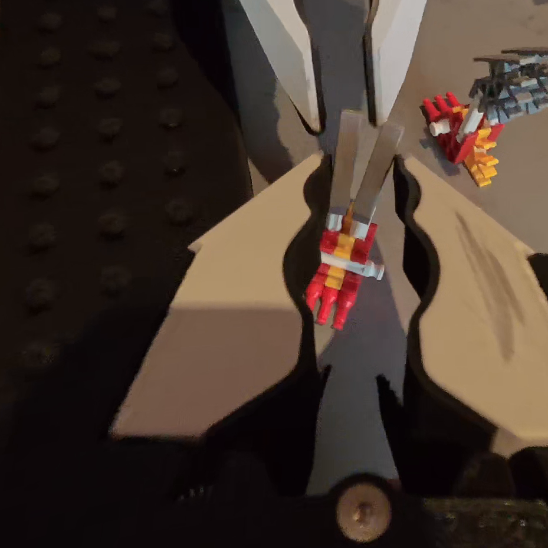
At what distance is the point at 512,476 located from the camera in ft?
0.21

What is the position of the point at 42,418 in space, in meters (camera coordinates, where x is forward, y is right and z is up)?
(0.075, -0.030, -0.018)

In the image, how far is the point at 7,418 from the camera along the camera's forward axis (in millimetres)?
167

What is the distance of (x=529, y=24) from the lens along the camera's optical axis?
23.0 cm

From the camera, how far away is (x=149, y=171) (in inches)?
7.50

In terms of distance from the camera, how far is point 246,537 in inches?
2.17

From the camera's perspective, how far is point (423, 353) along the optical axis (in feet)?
0.24

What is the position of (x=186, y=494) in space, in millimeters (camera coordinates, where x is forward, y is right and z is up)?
(66, -9, -26)

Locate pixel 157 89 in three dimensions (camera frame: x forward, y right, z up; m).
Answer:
(0.204, -0.047, 0.079)

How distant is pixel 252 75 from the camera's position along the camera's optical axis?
0.23 m

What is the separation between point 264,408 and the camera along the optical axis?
71 millimetres

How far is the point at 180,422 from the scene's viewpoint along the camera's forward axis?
7.1 cm
